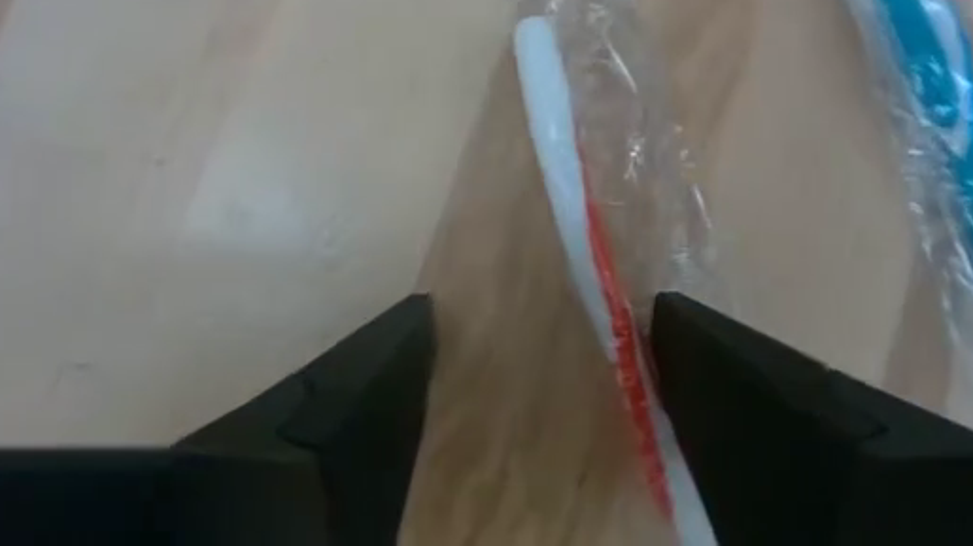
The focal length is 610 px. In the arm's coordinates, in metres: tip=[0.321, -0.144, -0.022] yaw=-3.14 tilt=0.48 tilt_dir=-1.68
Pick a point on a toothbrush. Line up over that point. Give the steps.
Toothbrush: at (900, 6)
Going straight down, the gripper lands at: (548, 318)
Offset right in the picture ≈ 0.053 m
Offset up in the picture ≈ 0.049 m
Picture right, in the arm's axes = (cos(yaw), sin(yaw)) = (cos(-3.14), sin(-3.14)) = (-1.000, -0.002)
Picture up, in the arm's axes = (-sin(yaw), cos(yaw)) = (0.002, -1.000)
Move = offset right × picture right + offset up × picture up = 0.053 × (-1.000, -0.002) + 0.049 × (0.002, -1.000) = (-0.053, -0.049) m
New position = tip + move = (0.321, -0.144) + (-0.053, -0.049) = (0.268, -0.193) m
Length of the move = √((-0.053)² + (-0.049)²) = 0.072 m
Lined up before moving (within 0.02 m)? 0.072 ≥ 0.02, so no
